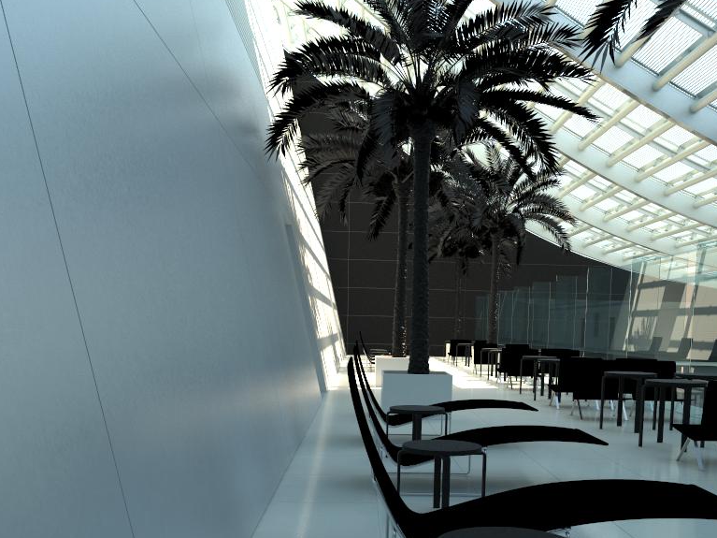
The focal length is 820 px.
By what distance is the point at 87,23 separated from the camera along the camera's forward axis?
399 centimetres

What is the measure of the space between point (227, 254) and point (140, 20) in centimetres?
194

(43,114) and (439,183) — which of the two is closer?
(43,114)

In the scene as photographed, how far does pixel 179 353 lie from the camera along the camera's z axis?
4.20 metres

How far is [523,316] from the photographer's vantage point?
2578cm

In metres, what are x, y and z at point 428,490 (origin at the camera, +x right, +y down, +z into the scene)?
(0.56, 1.78, 6.41)

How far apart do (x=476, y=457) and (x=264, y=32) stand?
16.3 meters

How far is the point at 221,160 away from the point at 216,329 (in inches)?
104

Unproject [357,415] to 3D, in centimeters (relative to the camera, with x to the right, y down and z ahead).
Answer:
(-1, 66, 368)

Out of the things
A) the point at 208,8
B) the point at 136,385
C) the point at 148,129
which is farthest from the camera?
the point at 208,8

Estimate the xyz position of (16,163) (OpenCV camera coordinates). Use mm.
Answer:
(-1044, -311, 2654)

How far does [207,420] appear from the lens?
4469 millimetres

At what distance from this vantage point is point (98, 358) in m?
2.93

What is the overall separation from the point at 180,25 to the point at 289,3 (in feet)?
82.0

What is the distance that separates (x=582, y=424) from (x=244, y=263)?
597 cm

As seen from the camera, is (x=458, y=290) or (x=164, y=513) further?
(x=458, y=290)

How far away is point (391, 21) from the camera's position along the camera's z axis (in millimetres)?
12612

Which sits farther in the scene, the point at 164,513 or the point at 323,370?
the point at 323,370

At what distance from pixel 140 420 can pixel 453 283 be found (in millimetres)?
34061

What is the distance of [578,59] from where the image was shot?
1849cm

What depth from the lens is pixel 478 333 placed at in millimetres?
34248

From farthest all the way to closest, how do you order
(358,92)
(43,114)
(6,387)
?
(358,92) > (43,114) > (6,387)

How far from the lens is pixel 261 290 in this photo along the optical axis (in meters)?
8.50
